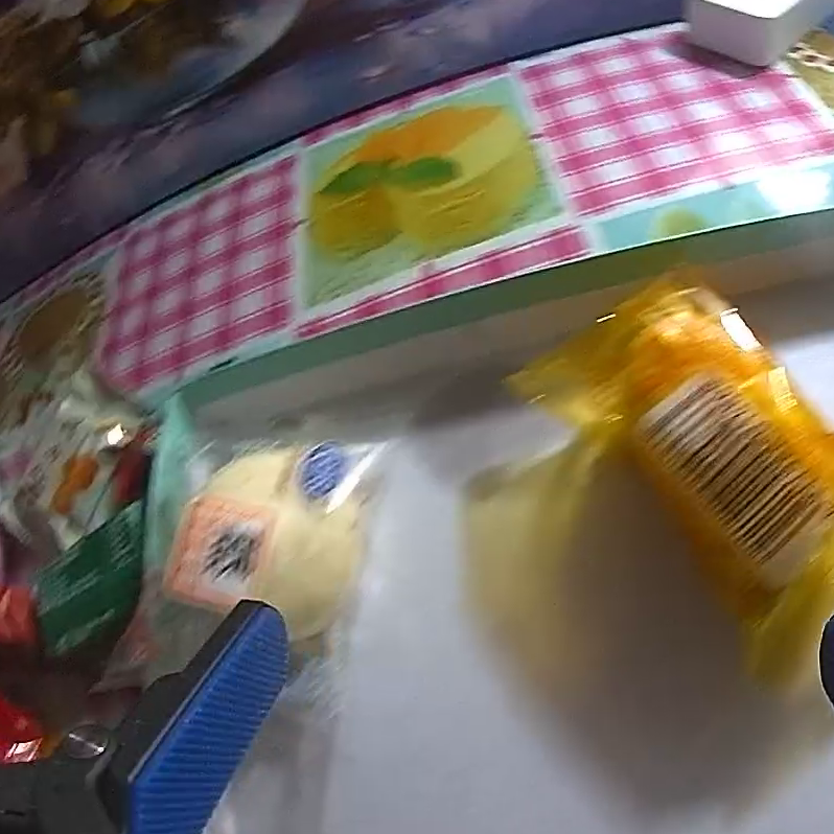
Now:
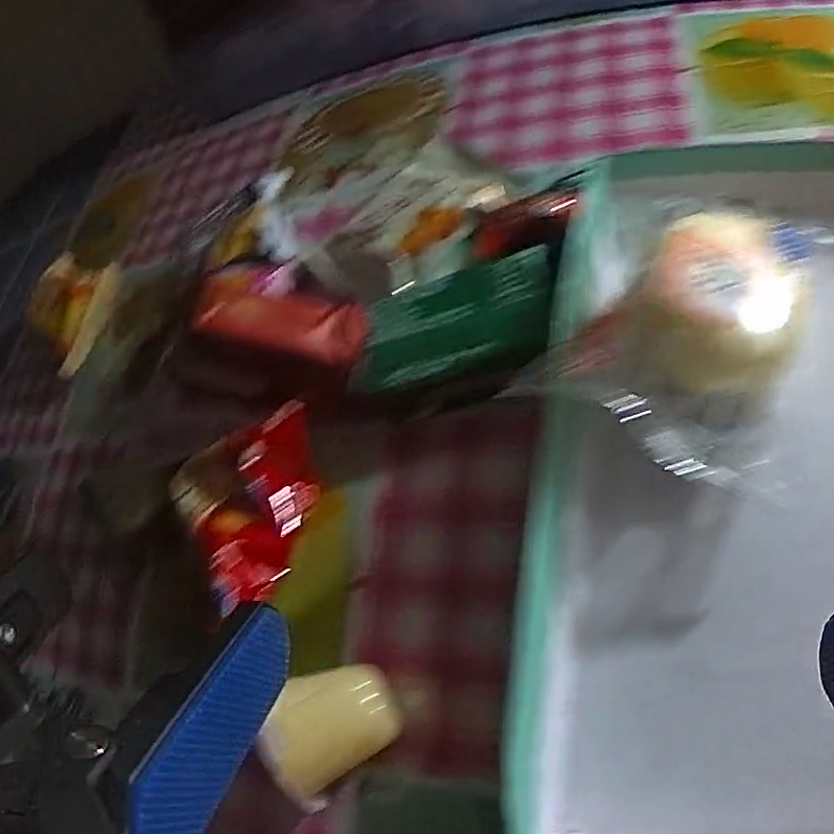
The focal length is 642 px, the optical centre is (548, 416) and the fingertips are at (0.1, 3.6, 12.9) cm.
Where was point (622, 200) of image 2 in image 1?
[194, 438]
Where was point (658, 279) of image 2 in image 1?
[177, 567]
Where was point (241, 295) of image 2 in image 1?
out of view
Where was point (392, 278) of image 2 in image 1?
[58, 535]
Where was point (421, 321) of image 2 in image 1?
[68, 589]
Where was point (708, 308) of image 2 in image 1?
[217, 594]
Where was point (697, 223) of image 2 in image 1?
[225, 478]
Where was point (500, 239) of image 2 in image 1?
[128, 481]
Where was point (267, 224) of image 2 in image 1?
out of view
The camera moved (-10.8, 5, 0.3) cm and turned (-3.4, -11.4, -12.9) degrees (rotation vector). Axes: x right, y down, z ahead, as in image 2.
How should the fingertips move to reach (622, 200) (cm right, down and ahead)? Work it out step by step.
Match in image 1: (194, 438)
Lens distortion: too large to triangulate
Depth by eye ≈ 23.0 cm
Right of the camera ≈ 2.8 cm
Down from the camera ≈ -8.1 cm
Offset = (right, down, depth) - fingertips = (2.8, -8.1, 23.0) - (0.1, 3.6, 12.9) = (2.7, -11.7, 10.1) cm
Between the fingers? no
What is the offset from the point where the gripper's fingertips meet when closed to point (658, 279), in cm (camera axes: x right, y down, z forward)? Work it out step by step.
Match in image 1: (177, 567)
Lens distortion: too large to triangulate
Depth by eye ≈ 17.0 cm
Right of the camera = (x - centre x) * depth / focal length = (658 - 548) * 17.0 / 642 = 2.9 cm
Down from the camera = (y - centre y) * depth / focal length = (279 - 416) * 17.0 / 642 = -3.6 cm
Offset = (right, down, depth) - fingertips = (2.9, -3.6, 17.0) - (0.1, 3.6, 12.9) = (2.8, -7.2, 4.1) cm
Between the fingers? no
